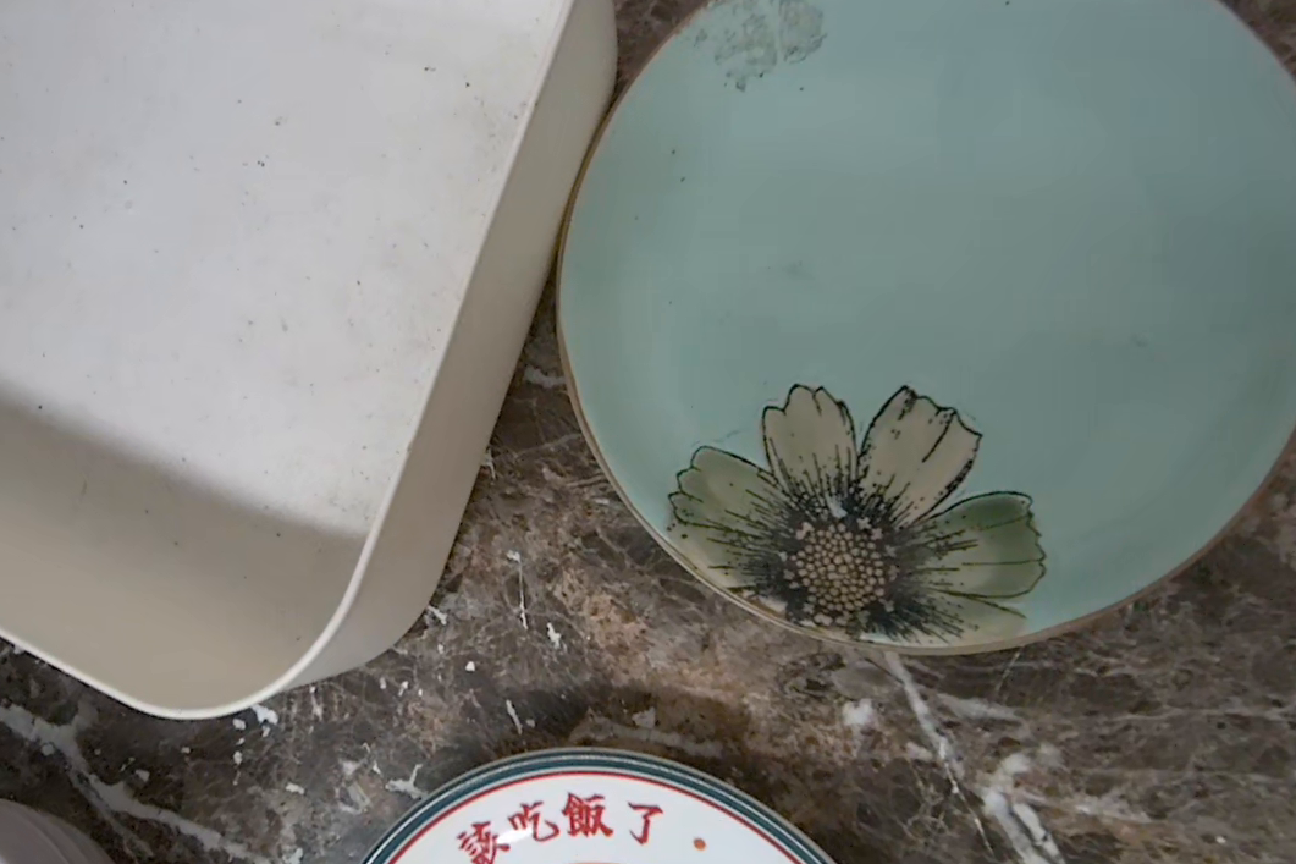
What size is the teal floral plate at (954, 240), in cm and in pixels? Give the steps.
Actual size ≈ 19.5 cm
Edge pixels: (691, 21), (1211, 541)
Size in the image = √((1211 - 691)² + (541 - 21)²) = 735 px
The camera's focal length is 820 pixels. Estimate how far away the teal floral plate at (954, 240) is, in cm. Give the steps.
Depth = focal length · actual size / size in the image = 820 · 19.5 / 735 = 21.8 cm
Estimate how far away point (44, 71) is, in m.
0.336
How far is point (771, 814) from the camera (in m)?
0.216
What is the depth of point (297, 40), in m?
0.307
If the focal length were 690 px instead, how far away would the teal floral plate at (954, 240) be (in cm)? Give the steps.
Depth = focal length · actual size / size in the image = 690 · 19.5 / 735 = 18.3 cm
